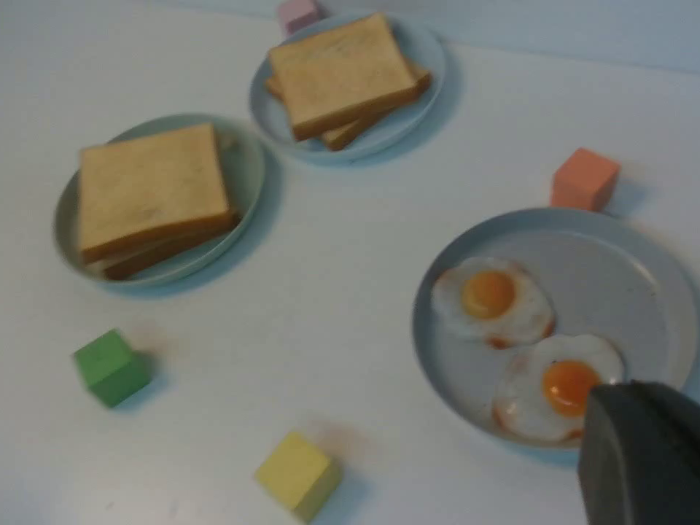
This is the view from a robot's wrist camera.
1. what is the distance from camera to the point at column 333, row 44 minus the distance to the egg plate @ column 659, row 292
A rough figure will do. Use a full sentence.
The additional distance from the camera to the point at column 333, row 44, beyond the egg plate @ column 659, row 292, is 171 mm.
2. Compare the point at column 274, row 26 with the point at column 504, row 475: which one is closer to the camera? Use a full sentence.
Out of the point at column 274, row 26 and the point at column 504, row 475, closest to the camera is the point at column 504, row 475.
3. What's the depth of the point at column 475, row 399 in this frame? A rough figure will do. Use a full sentence.
From where the picture was taken, the point at column 475, row 399 is about 426 mm away.
4. How far does the point at column 611, row 490 lie from the point of view of this shot? A rough figure will do. Use a full sentence.
The z-distance from the camera to the point at column 611, row 490 is 82 mm.
